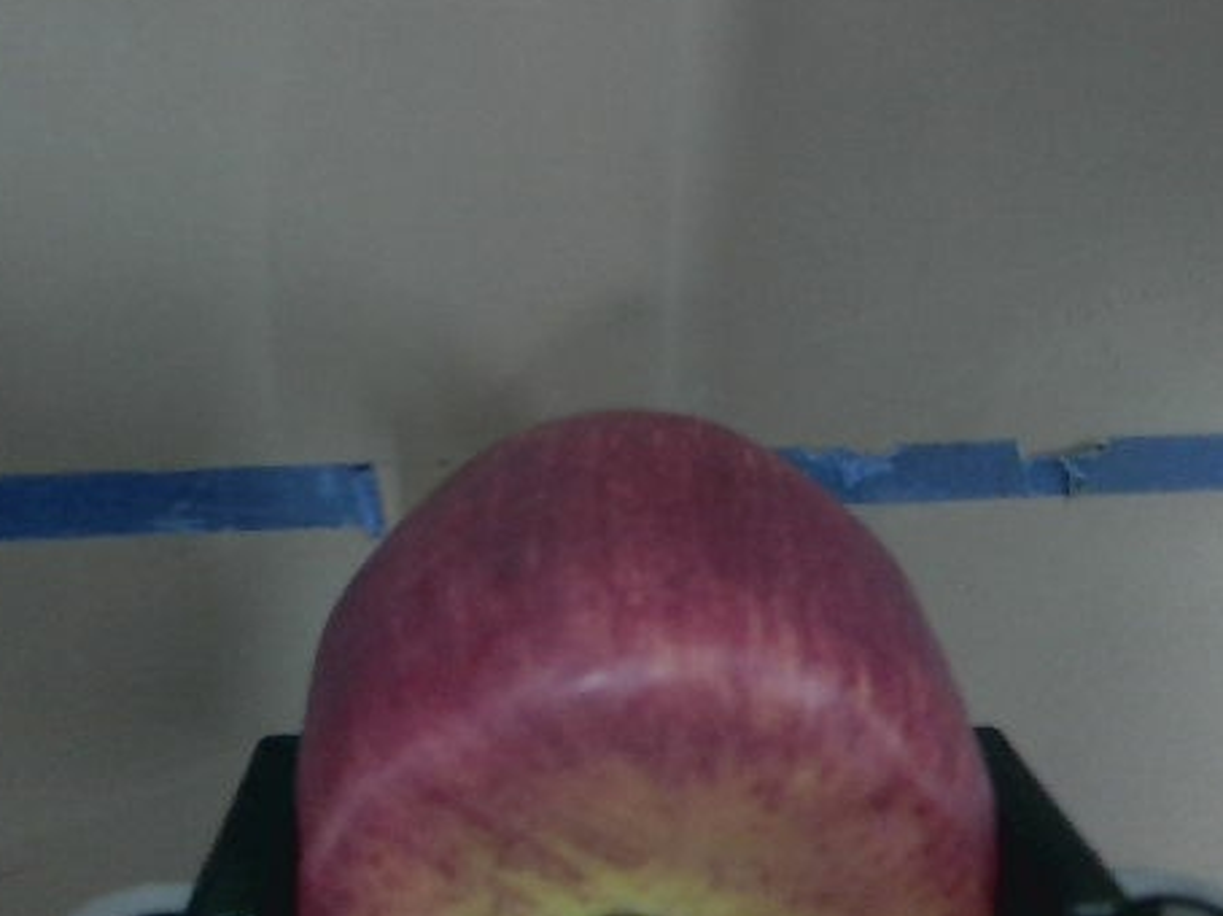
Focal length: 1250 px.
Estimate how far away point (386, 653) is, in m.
0.12
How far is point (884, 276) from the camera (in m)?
0.19
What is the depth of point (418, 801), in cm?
10.7
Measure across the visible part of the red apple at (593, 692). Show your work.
True size ≈ 6.3 cm
Opposite edges: (311, 692), (957, 692)
Apparent size = 957 − 311 = 646 px
